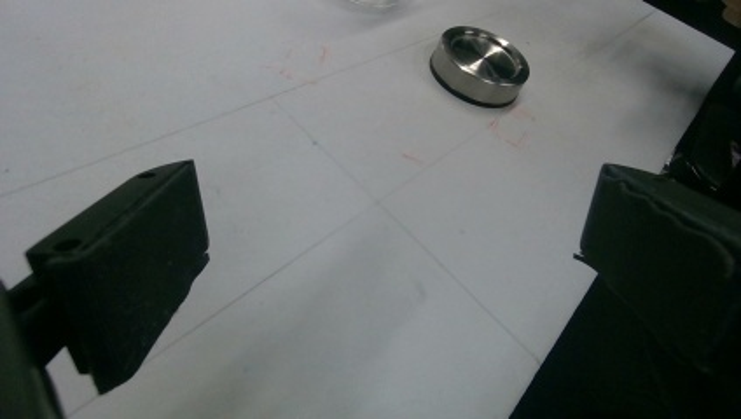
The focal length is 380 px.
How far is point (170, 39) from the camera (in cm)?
22.6
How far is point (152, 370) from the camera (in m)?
0.127
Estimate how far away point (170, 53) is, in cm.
21.9
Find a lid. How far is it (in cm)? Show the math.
Pixel: (479, 65)
Endpoints: (437, 46), (522, 88)
Apparent size = sqrt((522 - 437)^2 + (88 - 46)^2) = 95 px
True size: about 6.7 cm
Depth = focal length * true size / apparent size = 380 * 6.7 / 95 = 26.8 cm
